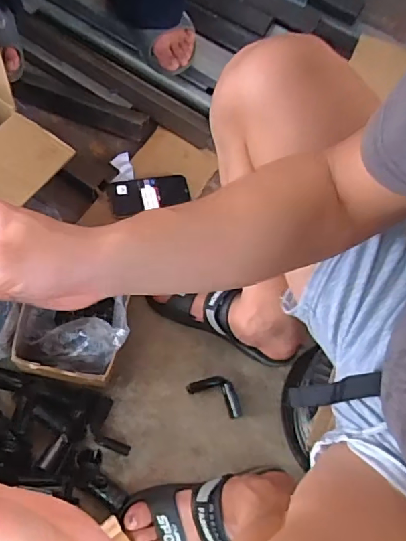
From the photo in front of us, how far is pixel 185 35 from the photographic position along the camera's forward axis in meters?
0.849

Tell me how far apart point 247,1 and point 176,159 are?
0.375 metres

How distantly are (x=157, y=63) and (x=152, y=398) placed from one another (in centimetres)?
58.4

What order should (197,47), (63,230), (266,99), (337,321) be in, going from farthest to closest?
(197,47), (337,321), (266,99), (63,230)

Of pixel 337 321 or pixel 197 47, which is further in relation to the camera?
pixel 197 47

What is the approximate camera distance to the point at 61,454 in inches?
25.53

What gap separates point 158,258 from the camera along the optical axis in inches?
13.19

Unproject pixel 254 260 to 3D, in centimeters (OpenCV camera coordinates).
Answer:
(3.6, -0.8, 39.2)

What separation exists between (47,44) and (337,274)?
73.3 cm

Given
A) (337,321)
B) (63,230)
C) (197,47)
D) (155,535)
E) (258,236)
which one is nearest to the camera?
(63,230)

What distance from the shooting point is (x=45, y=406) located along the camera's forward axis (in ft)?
2.283

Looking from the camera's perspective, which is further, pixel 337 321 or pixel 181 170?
pixel 181 170

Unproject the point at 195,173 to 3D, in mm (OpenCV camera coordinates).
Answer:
(-20, -180, 913)

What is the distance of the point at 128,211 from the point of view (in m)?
0.846

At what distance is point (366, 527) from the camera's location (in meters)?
0.401

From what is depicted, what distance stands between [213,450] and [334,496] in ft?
1.019

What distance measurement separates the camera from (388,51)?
998 mm

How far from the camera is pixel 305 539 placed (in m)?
0.375

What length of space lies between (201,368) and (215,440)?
10.8 cm

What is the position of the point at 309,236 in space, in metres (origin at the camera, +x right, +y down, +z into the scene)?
(0.080, -0.027, 0.406)

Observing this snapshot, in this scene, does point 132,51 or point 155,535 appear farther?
point 132,51

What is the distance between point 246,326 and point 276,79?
0.360m

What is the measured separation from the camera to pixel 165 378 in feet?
2.497
